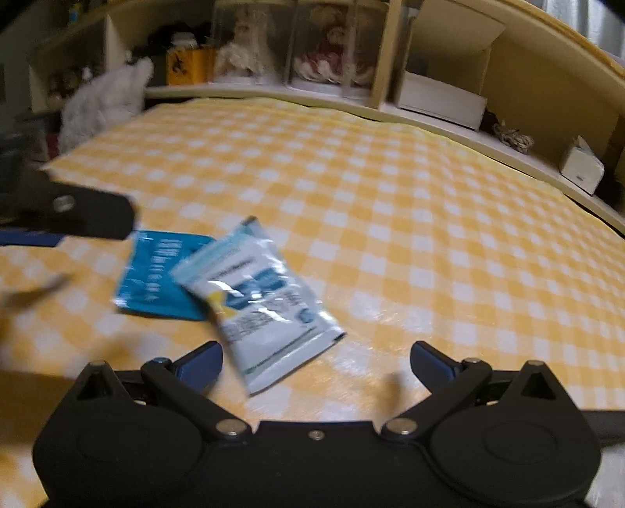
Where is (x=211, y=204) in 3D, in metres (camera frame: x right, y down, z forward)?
(-0.096, -0.059, 0.241)

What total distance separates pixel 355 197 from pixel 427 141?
0.710 ft

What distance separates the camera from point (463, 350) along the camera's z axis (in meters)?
0.18

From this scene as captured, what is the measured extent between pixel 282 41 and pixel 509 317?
64.7 centimetres

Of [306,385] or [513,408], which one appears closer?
[513,408]

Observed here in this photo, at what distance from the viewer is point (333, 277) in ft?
0.68

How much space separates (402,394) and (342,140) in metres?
0.32

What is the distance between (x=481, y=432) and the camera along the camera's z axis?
4.8 centimetres

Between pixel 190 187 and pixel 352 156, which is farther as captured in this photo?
pixel 352 156

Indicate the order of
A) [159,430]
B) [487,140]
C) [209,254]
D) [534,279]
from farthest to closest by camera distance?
[487,140] → [534,279] → [209,254] → [159,430]

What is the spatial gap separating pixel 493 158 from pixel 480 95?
0.17 meters

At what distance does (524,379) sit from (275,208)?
0.23 meters

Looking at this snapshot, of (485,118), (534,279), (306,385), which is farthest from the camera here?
(485,118)

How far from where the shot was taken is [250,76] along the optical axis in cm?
50.9

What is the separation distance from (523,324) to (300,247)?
0.642 ft

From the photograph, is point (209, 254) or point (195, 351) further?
point (209, 254)

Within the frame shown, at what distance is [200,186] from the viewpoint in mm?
257

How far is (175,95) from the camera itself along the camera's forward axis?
508 mm

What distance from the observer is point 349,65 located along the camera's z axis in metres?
0.43

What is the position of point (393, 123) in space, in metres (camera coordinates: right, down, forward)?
(0.124, -0.245, 0.427)

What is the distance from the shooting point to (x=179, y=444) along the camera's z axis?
0.05m

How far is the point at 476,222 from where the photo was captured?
0.916 feet

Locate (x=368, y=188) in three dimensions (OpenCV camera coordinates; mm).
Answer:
(52, -86, 291)
